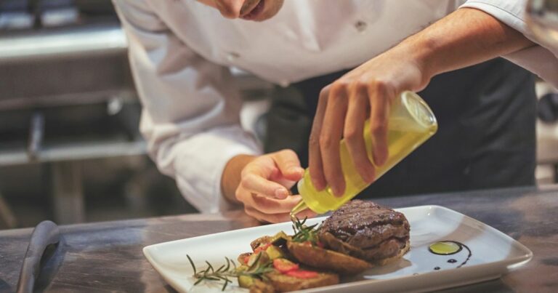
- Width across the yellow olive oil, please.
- 5 cm.
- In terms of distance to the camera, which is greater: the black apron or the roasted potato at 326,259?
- The black apron.
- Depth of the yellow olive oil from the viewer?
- 122 cm.
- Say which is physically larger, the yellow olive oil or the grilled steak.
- The yellow olive oil.
